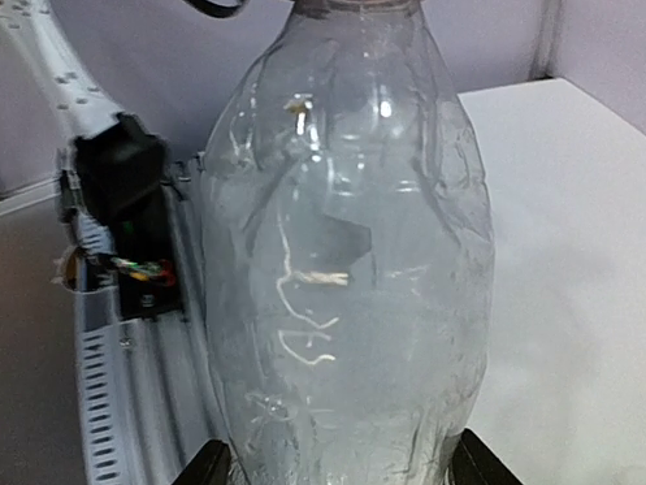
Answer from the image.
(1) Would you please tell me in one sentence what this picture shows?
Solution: A clear, dented plastic bottle is seen up close between dark gripper fingers, with a white surface and some metal equipment behind it.
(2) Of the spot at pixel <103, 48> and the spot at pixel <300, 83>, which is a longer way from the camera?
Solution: the spot at pixel <103, 48>
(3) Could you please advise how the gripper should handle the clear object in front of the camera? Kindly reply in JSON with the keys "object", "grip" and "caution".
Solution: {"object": "clear plastic bottle", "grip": "hold it gently from both sides with light, even pressure", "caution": "the thin walls look dented and could crumple if squeezed hard"}
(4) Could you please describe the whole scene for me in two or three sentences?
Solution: A transparent, somewhat crumpled plastic bottle fills the middle of the view, with dark gripper fingertips at the bottom on either side of it. On the left there is a slotted metal rail with a black part and some colourful wires, while a plain white surface lies to the right. Pale walls or panels form the background.
